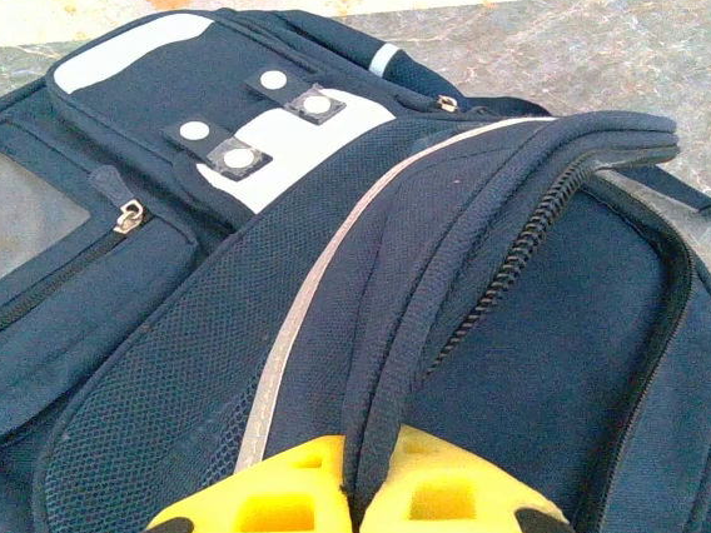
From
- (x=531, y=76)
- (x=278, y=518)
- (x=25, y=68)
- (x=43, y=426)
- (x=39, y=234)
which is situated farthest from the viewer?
(x=531, y=76)

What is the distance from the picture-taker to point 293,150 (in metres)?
0.26

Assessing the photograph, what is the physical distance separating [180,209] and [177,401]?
0.10 m

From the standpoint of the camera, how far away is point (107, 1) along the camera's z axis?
36.9 cm

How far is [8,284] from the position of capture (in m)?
0.21

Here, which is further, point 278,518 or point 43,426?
point 43,426

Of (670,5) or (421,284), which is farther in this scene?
(670,5)

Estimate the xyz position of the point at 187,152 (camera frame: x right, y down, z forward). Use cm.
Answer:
(-8.5, -5.8, 24.9)

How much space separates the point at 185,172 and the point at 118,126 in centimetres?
5.3

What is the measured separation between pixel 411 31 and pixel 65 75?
28.3 cm

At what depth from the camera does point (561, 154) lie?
110 millimetres

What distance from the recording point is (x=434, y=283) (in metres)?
0.09

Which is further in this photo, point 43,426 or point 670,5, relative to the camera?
point 670,5

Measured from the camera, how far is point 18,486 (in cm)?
17.9

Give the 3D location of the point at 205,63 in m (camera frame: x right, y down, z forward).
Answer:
(-0.089, -0.121, 0.295)

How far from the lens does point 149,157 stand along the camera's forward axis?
0.807ft

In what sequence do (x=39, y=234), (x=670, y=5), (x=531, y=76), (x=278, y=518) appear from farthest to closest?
(x=670, y=5) → (x=531, y=76) → (x=39, y=234) → (x=278, y=518)

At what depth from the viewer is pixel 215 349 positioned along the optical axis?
7.33 inches

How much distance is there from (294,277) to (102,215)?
0.10m

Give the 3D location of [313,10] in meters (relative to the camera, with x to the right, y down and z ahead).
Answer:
(-0.036, -0.221, 0.426)

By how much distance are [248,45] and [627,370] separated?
27.6 cm

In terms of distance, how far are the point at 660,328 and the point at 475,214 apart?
0.15m

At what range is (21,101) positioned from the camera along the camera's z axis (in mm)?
283
